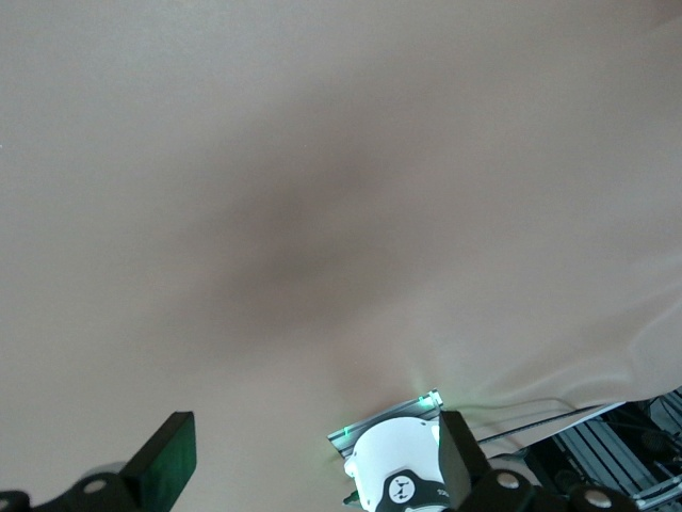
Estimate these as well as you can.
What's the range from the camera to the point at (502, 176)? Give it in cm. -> Around 50.7 cm
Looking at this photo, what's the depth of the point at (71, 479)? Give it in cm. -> Around 62.3 cm
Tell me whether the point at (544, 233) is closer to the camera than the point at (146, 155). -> No
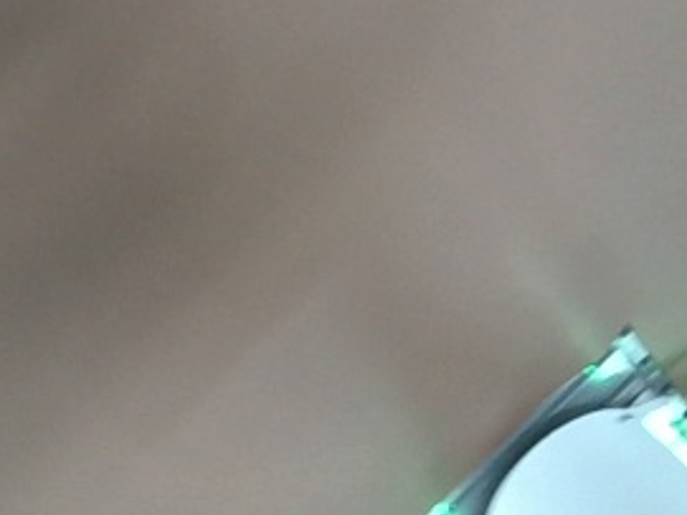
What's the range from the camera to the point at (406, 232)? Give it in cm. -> Around 53.8 cm
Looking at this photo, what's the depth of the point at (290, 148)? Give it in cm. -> Around 47.9 cm
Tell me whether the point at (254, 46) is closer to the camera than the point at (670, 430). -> Yes
